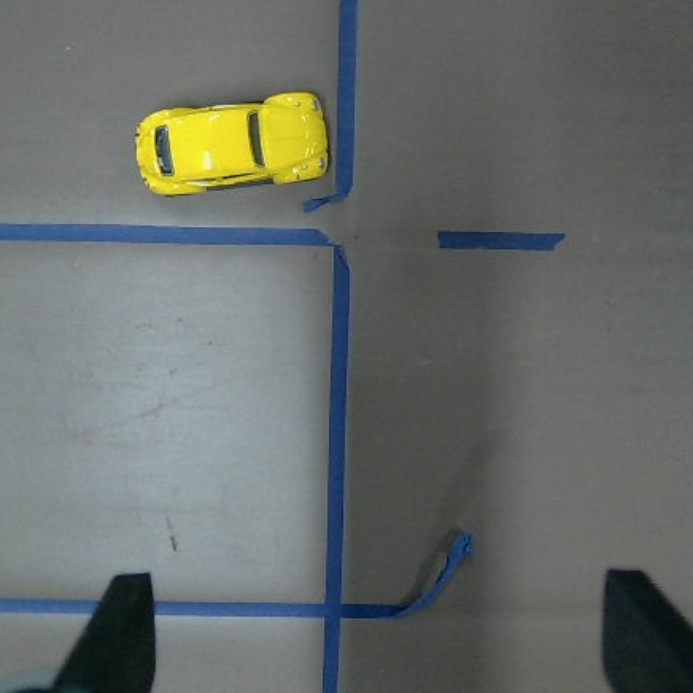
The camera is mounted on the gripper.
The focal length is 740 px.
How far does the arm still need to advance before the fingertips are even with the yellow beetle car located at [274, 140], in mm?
249
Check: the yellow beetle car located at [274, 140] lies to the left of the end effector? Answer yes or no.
yes
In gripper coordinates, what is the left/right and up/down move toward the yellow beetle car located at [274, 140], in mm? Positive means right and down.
[-40, -126]
